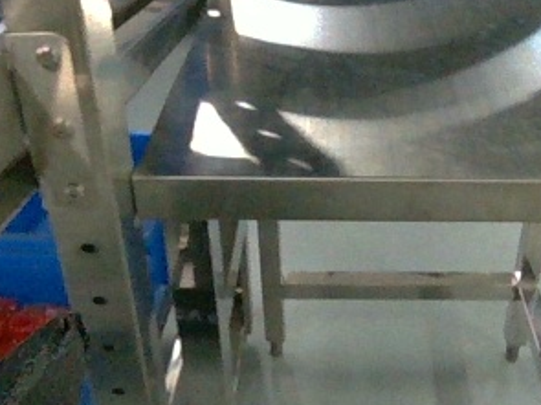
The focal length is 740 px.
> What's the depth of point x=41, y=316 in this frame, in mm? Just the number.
964
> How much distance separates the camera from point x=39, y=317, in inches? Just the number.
37.8
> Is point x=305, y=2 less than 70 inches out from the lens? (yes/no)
yes
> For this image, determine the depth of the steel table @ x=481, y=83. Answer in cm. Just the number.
67.0
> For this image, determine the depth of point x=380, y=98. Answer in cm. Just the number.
64.9
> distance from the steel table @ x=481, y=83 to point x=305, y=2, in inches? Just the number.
11.7
